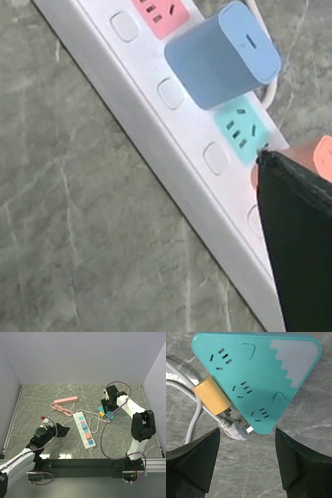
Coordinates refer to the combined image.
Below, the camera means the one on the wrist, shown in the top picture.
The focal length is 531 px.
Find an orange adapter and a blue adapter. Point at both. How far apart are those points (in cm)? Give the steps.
Orange adapter: pixel (328, 164), depth ≈ 26.3 cm
Blue adapter: pixel (224, 53), depth ≈ 25.3 cm
Difference across the image ≈ 7.7 cm
Depth difference = 26.3 - 25.3 = 1.0 cm
Total distance = √(difference across the image² + depth difference²) = √(7.7² + 1.0²) = 7.8 cm
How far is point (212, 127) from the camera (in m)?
0.283
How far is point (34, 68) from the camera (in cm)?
26.6
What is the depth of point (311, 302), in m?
0.106
